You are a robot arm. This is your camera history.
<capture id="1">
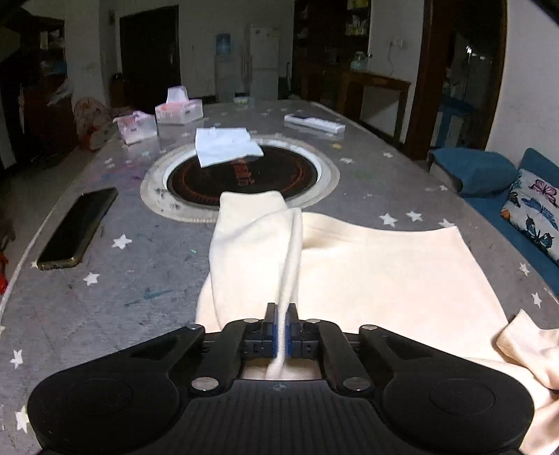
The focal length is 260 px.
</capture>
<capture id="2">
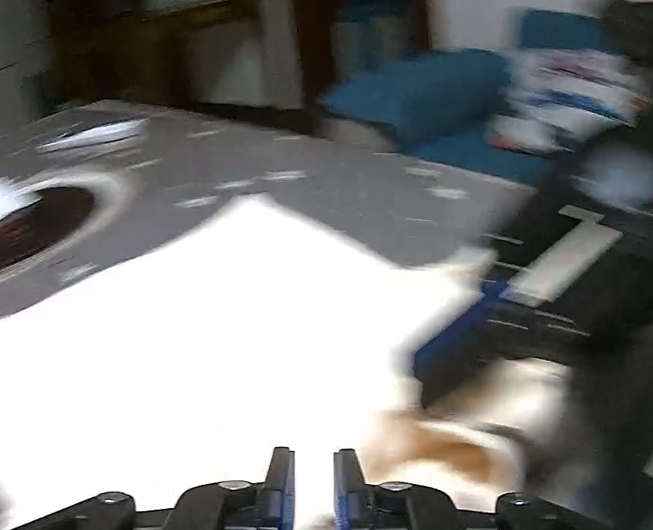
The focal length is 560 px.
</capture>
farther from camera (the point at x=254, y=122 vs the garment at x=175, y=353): The point at x=254, y=122.
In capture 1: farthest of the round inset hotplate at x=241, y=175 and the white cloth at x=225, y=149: The white cloth.
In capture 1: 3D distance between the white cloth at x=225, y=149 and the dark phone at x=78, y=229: 29.8 cm.
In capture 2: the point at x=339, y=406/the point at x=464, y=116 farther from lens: The point at x=464, y=116.
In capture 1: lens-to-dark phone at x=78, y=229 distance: 26.0 cm.
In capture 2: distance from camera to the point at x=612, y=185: 19.2 cm.
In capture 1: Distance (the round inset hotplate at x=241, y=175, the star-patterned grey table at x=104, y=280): 24.9 cm.
